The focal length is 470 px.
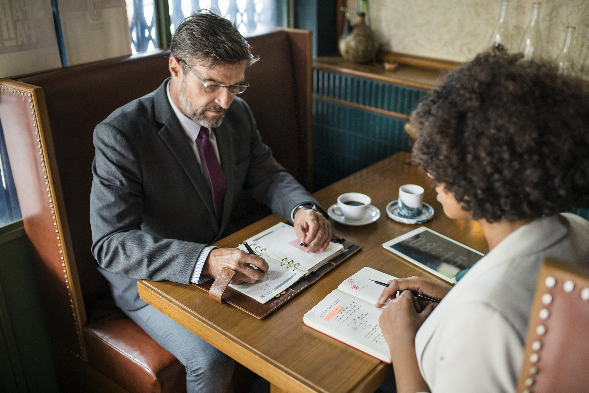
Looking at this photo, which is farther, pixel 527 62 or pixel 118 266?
pixel 118 266

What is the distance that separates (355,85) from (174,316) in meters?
1.81

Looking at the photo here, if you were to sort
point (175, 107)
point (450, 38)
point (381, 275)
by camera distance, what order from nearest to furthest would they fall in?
point (381, 275)
point (175, 107)
point (450, 38)

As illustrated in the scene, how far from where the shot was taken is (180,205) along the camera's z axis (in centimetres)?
163

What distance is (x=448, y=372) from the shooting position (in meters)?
0.82

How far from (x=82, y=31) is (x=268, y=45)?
86cm

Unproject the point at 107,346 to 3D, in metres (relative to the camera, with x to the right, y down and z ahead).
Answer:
(-0.65, 0.52, 1.64)

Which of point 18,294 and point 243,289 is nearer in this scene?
point 243,289

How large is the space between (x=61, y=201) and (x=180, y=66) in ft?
1.94

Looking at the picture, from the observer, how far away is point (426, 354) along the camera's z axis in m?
0.93

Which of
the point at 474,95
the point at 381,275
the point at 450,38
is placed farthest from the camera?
the point at 450,38

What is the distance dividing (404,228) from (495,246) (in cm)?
66

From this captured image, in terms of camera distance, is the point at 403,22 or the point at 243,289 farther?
the point at 403,22

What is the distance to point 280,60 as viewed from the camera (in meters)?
2.37

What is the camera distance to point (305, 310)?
1.19 m

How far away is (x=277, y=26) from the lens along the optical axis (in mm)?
2826

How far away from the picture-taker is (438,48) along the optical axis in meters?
2.61

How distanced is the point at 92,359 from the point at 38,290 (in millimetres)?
348

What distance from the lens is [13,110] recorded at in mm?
1501

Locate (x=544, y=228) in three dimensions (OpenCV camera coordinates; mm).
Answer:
(455, 59, 860)

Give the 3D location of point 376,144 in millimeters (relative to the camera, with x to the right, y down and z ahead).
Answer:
(469, -295, 2688)

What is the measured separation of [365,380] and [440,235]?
0.70 m

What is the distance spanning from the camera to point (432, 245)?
58.4 inches
